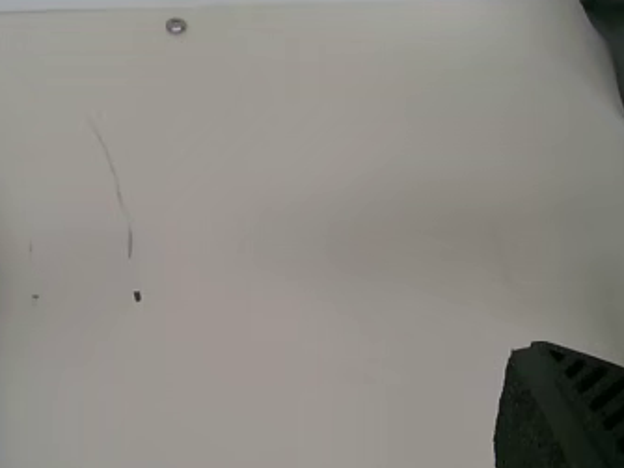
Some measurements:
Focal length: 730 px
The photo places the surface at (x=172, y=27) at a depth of 525 mm.
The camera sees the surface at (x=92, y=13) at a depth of 520 mm.
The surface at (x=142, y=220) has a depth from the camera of 447 mm.
